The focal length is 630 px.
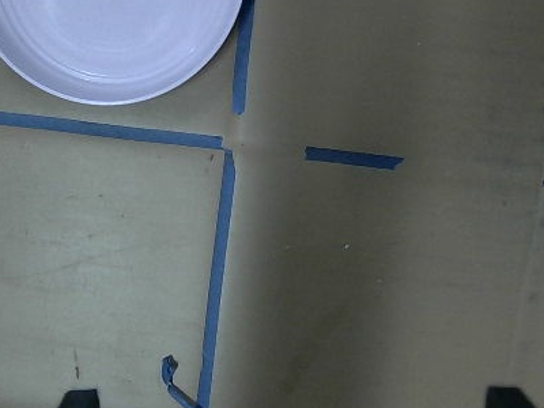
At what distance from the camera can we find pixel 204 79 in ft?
1.539

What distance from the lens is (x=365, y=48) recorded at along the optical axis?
0.469 meters

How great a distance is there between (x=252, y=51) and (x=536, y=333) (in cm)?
31.6

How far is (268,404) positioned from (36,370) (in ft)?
0.619

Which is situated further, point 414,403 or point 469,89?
point 414,403

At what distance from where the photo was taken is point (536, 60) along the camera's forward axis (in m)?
0.474

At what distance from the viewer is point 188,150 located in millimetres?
479

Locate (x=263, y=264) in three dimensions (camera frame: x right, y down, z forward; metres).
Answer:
(-0.007, 0.047, 0.497)

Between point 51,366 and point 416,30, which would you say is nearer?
point 416,30

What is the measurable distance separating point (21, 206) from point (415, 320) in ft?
1.055

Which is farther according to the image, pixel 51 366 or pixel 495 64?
pixel 51 366

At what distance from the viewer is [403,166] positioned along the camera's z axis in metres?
0.486

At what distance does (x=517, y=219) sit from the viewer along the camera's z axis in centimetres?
49.7

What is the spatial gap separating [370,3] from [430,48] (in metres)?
0.056

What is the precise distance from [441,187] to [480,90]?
79mm

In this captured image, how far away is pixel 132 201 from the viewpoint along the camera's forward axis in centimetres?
48.5

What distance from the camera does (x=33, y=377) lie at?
1.667 feet

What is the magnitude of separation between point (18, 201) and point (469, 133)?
13.82 inches

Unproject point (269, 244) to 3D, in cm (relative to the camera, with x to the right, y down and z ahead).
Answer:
(-0.2, 3.1, 49.4)

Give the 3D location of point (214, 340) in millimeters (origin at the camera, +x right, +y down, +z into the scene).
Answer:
(-46, 108, 506)

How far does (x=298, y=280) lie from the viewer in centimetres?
50.0
